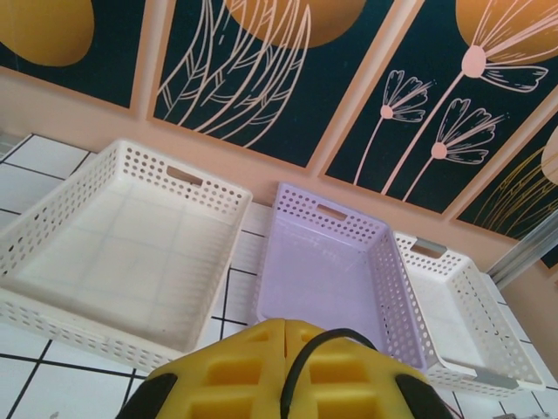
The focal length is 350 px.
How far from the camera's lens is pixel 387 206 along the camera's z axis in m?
0.778

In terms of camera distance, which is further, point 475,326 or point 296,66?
point 475,326

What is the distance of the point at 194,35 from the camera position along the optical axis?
0.542m

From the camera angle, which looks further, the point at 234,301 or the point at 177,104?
the point at 177,104

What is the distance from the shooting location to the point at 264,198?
29.53 inches

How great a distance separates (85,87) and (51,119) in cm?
9.6

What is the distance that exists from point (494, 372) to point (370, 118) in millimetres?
513

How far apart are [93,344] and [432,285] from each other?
0.670 metres

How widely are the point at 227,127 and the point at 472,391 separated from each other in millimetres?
618

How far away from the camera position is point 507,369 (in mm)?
601

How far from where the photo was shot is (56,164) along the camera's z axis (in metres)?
0.600

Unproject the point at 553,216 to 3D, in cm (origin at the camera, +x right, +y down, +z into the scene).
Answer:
(65.3, 1.3, 80.7)

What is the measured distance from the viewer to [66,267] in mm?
465

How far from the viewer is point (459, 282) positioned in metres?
0.763

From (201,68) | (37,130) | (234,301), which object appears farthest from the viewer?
(37,130)

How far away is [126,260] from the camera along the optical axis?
510mm

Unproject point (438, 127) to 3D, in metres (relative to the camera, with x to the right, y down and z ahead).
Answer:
(0.309, -0.162, 0.658)

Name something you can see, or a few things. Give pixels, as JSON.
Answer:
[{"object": "black cable", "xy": [294, 367]}]
